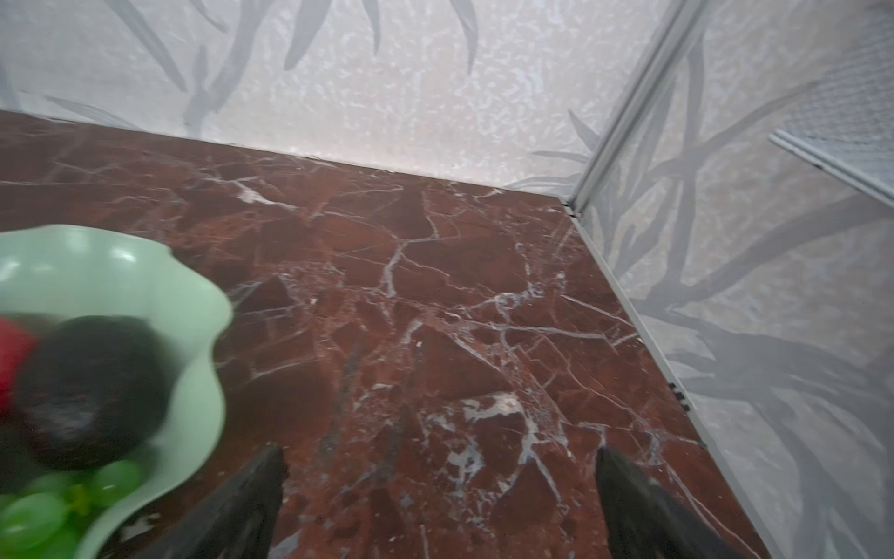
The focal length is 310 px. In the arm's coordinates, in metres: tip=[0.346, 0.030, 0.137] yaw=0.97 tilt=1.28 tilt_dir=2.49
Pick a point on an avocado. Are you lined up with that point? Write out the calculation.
Avocado: at (88, 385)
Where the gripper would land if lowered straight down: (393, 545)
Offset right in the picture ≈ -0.163 m
Offset up in the picture ≈ 0.049 m
Picture right, in the arm's axes = (cos(yaw), sin(yaw)) = (cos(0.97), sin(0.97)) = (0.565, 0.825)
Picture up, in the arm's axes = (-sin(yaw), cos(yaw)) = (-0.825, 0.565)
Move = offset right × picture right + offset up × picture up = -0.163 × (0.565, 0.825) + 0.049 × (-0.825, 0.565) = (-0.133, -0.107) m
New position = tip + move = (0.346, 0.030) + (-0.133, -0.107) = (0.213, -0.077) m
Distance to move = √((-0.133)² + (-0.107)²) = 0.171 m
Lined up (within 0.02 m)? 0.171 ≥ 0.02, so no
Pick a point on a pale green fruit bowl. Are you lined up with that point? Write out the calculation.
Pale green fruit bowl: at (72, 270)
Where the gripper would land if lowered straight down: (393, 545)
Offset right in the picture ≈ -0.214 m
Offset up in the picture ≈ 0.114 m
Picture right, in the arm's axes = (cos(yaw), sin(yaw)) = (cos(0.97), sin(0.97)) = (0.565, 0.825)
Picture up, in the arm's axes = (-sin(yaw), cos(yaw)) = (-0.825, 0.565)
Move = offset right × picture right + offset up × picture up = -0.214 × (0.565, 0.825) + 0.114 × (-0.825, 0.565) = (-0.215, -0.112) m
New position = tip + move = (0.346, 0.030) + (-0.215, -0.112) = (0.131, -0.082) m
Distance to move = √((-0.215)² + (-0.112)²) = 0.242 m
Lined up (within 0.02 m)? 0.242 ≥ 0.02, so no
